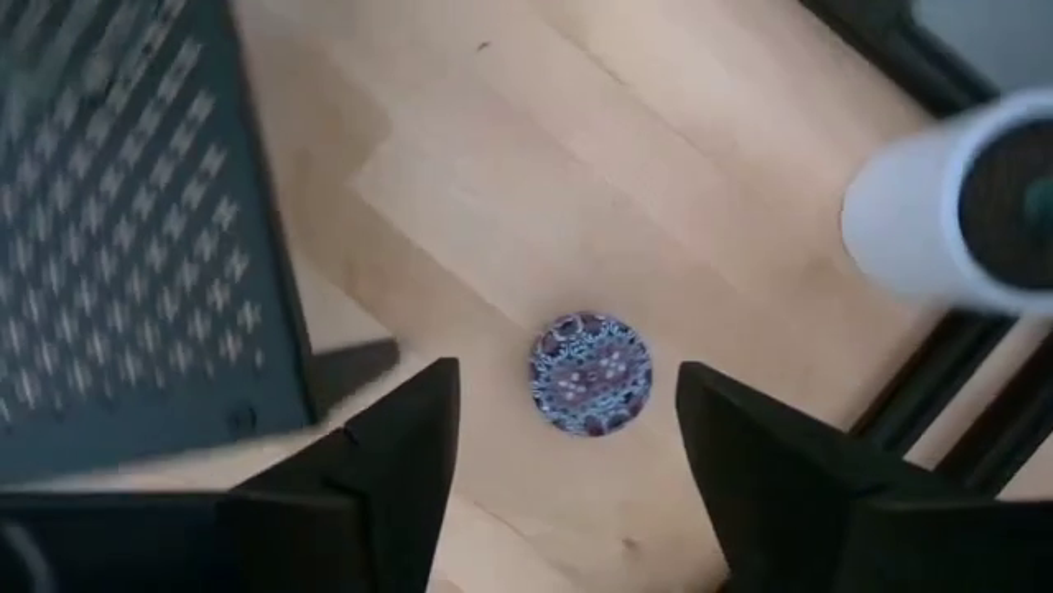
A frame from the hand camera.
How wide should I open the fingers to get around the purple candle stick holder?
Answer: Approx. 2.4 inches.
What's the depth of the white pot in this frame?
Answer: Approx. 9.2 inches.
In three-dimensional space, how far apart are the white pot seen at (953,196) and the purple candle stick holder seen at (588,371)?
Answer: Approx. 7.1 inches.
